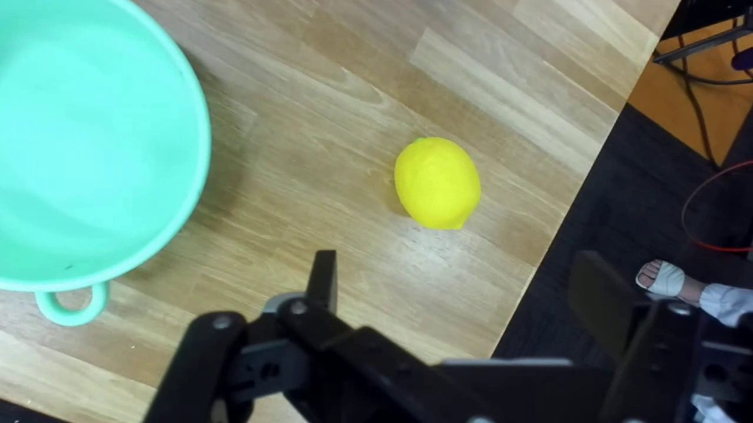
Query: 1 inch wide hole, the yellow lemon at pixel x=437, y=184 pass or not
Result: no
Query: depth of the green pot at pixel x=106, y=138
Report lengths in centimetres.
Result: 25.7 centimetres
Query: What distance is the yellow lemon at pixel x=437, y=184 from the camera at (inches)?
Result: 10.0 inches
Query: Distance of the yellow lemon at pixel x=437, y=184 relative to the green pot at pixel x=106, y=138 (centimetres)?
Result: 19.9 centimetres
